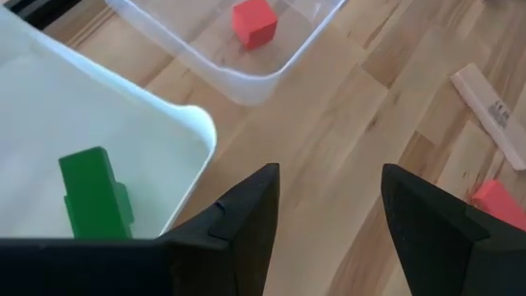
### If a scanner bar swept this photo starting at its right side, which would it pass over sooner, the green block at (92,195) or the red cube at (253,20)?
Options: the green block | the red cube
the red cube

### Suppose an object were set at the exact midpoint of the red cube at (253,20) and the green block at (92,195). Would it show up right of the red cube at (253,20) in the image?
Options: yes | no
no

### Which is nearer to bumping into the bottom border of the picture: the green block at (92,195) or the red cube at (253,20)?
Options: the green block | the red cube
the green block

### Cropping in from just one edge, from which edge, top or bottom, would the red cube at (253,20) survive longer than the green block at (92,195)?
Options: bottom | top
bottom

